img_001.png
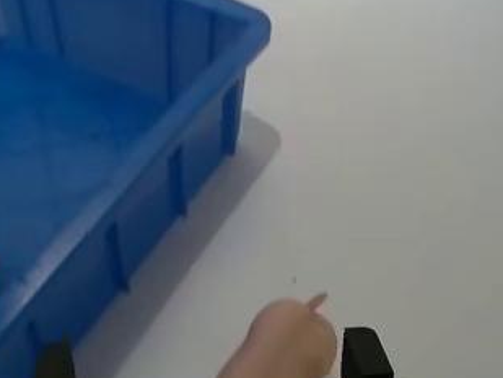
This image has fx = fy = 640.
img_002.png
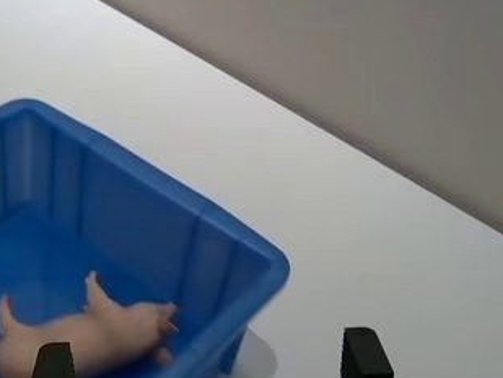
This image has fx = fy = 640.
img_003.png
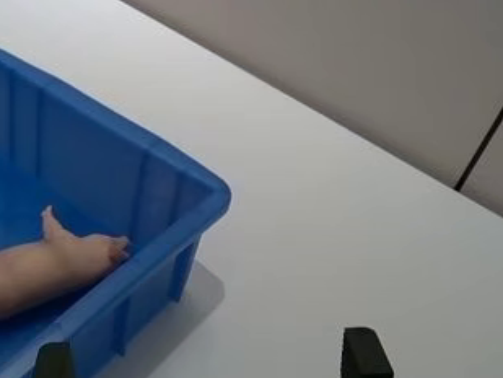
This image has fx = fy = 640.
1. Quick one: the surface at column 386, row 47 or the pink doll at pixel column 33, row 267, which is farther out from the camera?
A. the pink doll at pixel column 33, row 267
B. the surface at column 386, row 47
B
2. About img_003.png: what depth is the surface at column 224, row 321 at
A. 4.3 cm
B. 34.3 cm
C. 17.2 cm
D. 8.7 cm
B
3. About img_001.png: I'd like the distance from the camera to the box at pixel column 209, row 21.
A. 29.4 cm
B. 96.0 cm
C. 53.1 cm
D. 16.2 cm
A
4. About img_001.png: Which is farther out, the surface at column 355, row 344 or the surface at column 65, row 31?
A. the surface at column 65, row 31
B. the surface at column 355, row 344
A
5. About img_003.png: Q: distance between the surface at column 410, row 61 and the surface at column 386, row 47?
2.1 cm.
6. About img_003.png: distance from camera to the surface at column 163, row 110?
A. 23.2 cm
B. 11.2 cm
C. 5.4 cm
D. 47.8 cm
D
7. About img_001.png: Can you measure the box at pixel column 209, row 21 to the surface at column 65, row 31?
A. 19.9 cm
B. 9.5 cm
B
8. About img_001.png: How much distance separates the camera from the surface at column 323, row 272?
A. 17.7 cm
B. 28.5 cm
B
